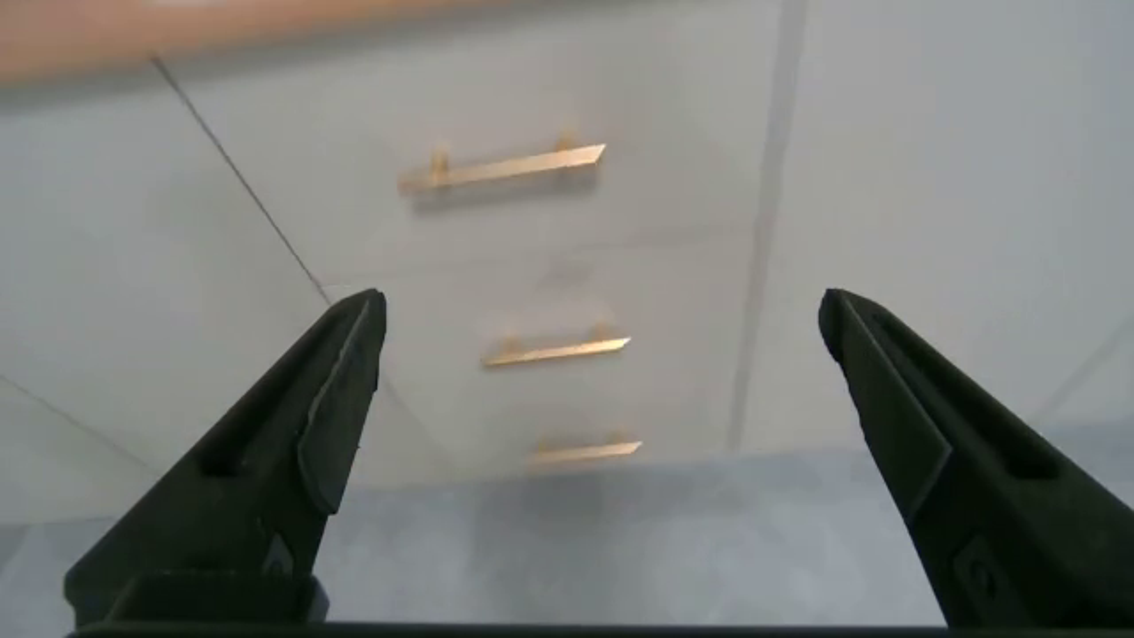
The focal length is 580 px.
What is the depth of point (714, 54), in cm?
40.3
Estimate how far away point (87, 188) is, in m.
0.458
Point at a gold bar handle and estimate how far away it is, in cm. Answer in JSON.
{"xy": [612, 451], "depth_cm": 82.4}
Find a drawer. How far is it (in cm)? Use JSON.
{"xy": [640, 77], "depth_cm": 41.3}
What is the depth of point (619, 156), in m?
0.465
